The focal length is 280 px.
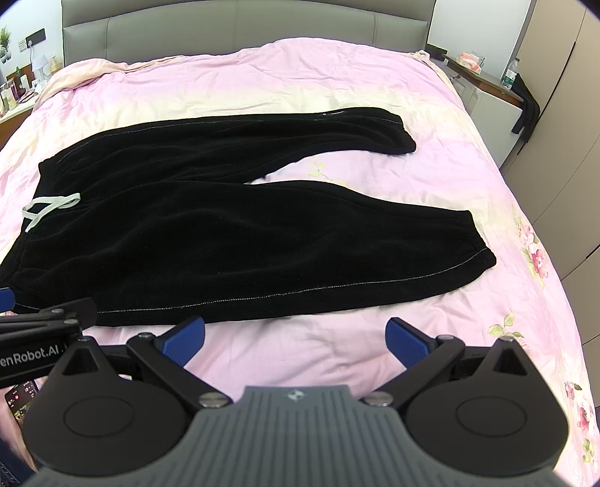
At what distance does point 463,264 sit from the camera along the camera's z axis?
16.53 inches

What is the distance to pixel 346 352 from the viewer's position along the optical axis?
0.317 meters

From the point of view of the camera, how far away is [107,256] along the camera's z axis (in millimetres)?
323

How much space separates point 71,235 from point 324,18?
1.269 m

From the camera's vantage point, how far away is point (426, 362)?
74mm

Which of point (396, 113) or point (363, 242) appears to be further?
point (396, 113)

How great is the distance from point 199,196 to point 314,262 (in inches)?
7.72

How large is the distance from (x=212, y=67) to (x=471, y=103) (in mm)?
1306

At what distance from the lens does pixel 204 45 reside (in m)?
0.932

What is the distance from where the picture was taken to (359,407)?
0.178ft

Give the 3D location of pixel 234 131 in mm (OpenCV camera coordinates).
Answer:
(-136, -260, 553)

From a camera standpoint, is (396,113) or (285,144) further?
(396,113)

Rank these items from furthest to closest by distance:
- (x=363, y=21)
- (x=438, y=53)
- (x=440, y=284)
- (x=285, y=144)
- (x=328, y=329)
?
(x=438, y=53), (x=363, y=21), (x=285, y=144), (x=440, y=284), (x=328, y=329)

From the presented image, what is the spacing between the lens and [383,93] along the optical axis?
2.430ft

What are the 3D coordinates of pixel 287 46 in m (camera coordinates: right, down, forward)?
(-0.039, -0.758, 0.834)

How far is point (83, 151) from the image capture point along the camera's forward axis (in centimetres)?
45.0

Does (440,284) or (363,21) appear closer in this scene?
(440,284)

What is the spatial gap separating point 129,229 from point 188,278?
0.429 feet

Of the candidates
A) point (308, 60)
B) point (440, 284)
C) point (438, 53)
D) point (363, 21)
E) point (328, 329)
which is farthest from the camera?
point (438, 53)

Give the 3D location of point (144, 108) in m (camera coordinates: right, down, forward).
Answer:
(-0.421, -0.396, 0.615)

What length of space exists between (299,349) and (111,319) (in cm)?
23.7

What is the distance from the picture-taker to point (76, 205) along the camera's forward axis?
0.396 meters

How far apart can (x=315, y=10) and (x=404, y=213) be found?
1.104m
